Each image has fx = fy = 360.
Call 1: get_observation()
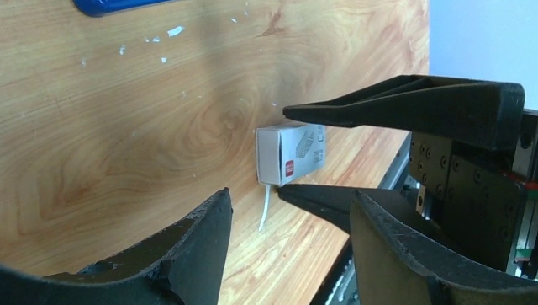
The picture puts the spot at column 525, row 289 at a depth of forty-one millimetres.
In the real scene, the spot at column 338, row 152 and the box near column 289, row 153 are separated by one hundred sixteen millimetres, point to point.
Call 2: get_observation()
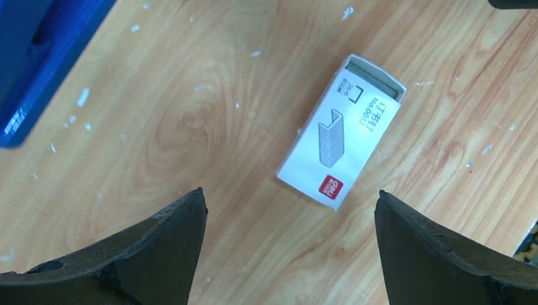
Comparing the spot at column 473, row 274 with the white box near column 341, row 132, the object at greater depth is the white box near column 341, row 132.
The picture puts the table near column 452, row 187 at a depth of one hundred seventy millimetres.
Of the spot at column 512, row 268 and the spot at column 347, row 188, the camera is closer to the spot at column 512, row 268.
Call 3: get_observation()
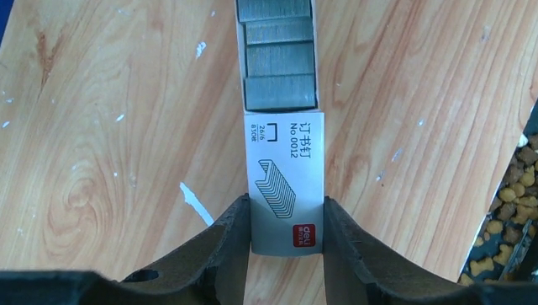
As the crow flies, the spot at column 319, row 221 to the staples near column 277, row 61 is sixty-two millimetres.
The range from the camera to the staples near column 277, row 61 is one hundred thirty-seven millimetres.
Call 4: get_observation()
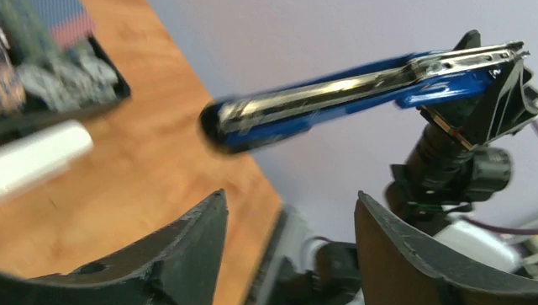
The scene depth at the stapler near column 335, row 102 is two hundred seven millimetres.
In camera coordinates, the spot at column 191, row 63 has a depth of eight hundred thirty-nine millimetres.
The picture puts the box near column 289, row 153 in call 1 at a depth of one hundred ninety-six millimetres.
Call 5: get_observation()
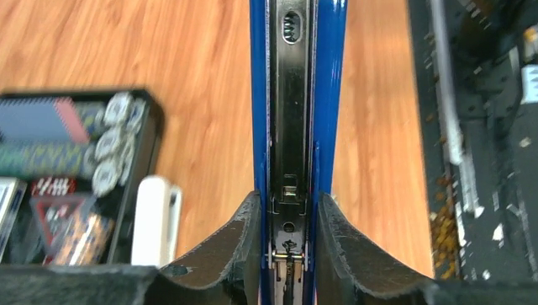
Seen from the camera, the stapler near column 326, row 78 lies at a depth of one hundred twenty-three millimetres.
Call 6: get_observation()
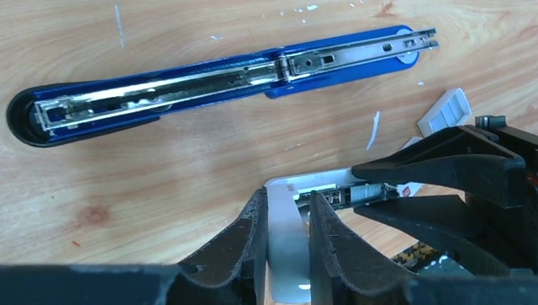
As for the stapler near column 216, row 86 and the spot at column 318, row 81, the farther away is the spot at column 318, row 81.
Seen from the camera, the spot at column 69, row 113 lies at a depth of one hundred seventy millimetres.
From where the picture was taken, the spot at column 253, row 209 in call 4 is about six hundred seventy-five millimetres away.
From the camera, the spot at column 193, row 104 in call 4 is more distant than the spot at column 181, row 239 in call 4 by five hundred eighty-two millimetres.
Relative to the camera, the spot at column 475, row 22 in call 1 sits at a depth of six hundred nineteen millimetres.
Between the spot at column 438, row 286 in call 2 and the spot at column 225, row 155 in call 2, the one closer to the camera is the spot at column 438, row 286 in call 2.
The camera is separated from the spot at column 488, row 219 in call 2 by one hundred seventy-one millimetres.
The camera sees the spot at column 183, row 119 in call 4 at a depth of six hundred thirteen millimetres.
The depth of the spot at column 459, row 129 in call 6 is two hundred twenty-four millimetres.
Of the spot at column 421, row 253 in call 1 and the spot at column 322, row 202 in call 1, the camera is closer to the spot at column 421, row 253 in call 1.
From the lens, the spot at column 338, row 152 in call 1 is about three hundred two millimetres away.
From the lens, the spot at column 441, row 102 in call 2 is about one hundred sixty-eight millimetres away.
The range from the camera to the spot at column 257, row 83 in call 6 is two hundred seventeen millimetres.
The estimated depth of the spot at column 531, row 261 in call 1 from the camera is one hundred thirty millimetres.
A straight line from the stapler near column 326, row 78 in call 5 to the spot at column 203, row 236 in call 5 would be three hundred five millimetres long.
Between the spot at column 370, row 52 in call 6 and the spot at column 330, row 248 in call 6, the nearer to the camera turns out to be the spot at column 330, row 248 in call 6.
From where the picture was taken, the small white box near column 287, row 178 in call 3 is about one hundred thirty-five millimetres away.
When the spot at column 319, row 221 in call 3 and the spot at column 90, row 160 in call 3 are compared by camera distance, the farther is the spot at column 90, row 160 in call 3.
